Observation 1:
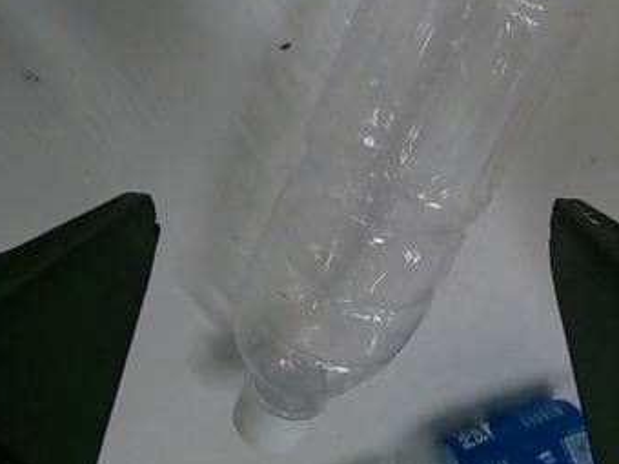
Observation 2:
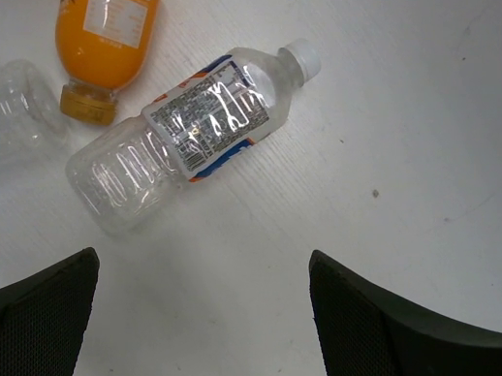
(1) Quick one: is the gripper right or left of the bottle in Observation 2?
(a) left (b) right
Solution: b
